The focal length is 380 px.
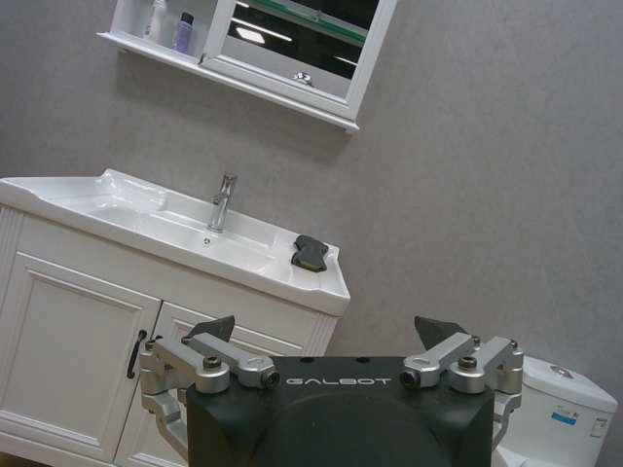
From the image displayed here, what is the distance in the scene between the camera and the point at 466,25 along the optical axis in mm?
1192

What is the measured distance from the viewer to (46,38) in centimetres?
118.3

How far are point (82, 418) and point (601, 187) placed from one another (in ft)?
5.564

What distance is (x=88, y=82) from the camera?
1204 mm

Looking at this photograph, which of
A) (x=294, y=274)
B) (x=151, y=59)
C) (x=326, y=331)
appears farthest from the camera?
(x=151, y=59)

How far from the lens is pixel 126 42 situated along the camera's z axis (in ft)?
3.518

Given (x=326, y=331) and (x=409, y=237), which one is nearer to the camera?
(x=326, y=331)

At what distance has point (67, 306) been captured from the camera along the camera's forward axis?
2.764ft

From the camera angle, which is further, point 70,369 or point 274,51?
point 274,51

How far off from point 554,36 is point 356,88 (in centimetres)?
68.9

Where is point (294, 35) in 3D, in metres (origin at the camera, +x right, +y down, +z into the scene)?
(-0.031, -0.589, 1.111)

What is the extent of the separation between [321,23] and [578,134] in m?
0.924

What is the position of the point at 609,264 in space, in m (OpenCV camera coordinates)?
(1.075, 0.104, 1.316)

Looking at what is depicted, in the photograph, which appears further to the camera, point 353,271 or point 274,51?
point 353,271

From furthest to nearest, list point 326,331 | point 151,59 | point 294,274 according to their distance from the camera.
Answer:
1. point 151,59
2. point 294,274
3. point 326,331

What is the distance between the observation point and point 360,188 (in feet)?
4.147

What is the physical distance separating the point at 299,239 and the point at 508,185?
73.1 centimetres

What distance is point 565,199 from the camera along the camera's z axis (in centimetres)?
128.1

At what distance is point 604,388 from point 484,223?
0.790 meters

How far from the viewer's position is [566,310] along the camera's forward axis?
4.390 ft

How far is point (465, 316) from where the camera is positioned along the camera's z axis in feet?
4.374

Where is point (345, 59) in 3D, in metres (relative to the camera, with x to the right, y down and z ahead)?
(0.119, -0.524, 1.128)

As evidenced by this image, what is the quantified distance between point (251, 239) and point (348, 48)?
0.660 m
